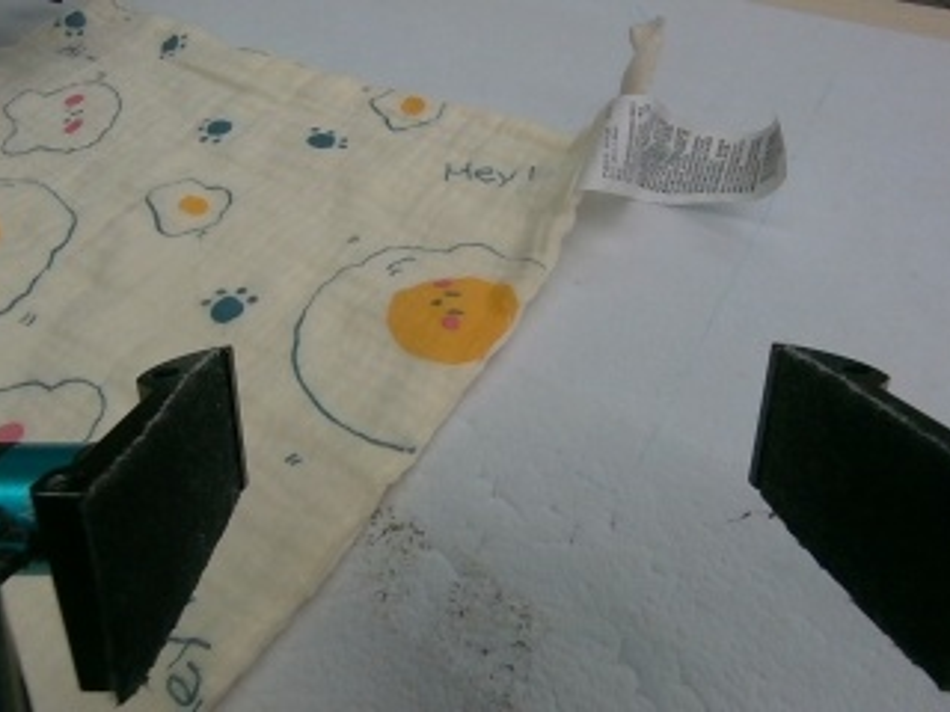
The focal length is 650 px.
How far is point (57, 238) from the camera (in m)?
0.22
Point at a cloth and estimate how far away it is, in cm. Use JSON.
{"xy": [149, 197], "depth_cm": 23.2}
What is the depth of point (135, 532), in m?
0.07
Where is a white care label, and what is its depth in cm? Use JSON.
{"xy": [672, 164], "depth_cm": 21.2}
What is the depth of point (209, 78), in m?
0.28
